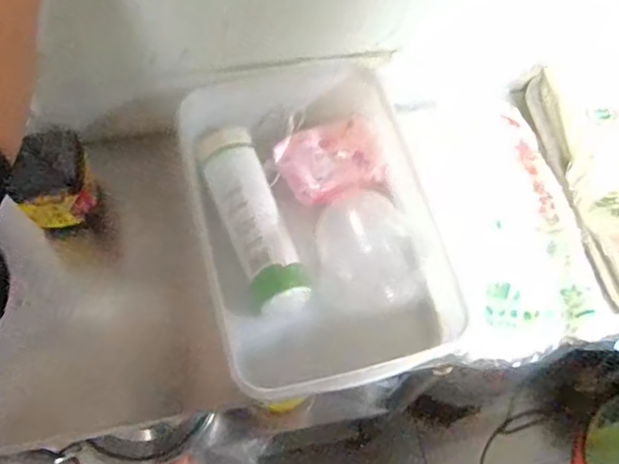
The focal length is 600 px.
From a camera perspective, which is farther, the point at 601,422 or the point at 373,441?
the point at 373,441

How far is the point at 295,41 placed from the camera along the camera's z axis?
725 mm

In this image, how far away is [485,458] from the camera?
1.369 metres

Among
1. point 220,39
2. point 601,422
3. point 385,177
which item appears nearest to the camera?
point 220,39

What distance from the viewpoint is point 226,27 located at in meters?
0.684

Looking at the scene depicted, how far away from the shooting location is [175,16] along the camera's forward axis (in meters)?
0.660

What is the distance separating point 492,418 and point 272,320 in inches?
35.76

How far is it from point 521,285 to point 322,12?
0.400m

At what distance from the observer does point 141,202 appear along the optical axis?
97.0cm

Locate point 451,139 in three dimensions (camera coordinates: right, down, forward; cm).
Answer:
(18.9, -12.4, 79.2)

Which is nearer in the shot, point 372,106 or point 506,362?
point 506,362

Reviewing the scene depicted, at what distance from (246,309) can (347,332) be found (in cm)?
12.7

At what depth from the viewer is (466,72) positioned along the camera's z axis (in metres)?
0.811

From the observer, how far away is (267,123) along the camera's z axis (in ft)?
2.606

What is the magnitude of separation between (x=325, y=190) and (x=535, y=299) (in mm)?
284

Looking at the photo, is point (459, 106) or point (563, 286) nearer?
point (563, 286)

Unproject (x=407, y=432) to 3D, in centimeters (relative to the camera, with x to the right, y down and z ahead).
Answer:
(22.5, 46.2, 137.2)

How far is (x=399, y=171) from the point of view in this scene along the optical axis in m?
0.758

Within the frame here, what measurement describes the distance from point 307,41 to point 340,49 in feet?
0.151

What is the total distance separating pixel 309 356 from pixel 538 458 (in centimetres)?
90.9

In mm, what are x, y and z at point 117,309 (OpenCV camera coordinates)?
(-326, 132, 1012)

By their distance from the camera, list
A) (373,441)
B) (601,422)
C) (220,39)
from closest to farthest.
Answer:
(220,39)
(601,422)
(373,441)

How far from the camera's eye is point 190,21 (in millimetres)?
668
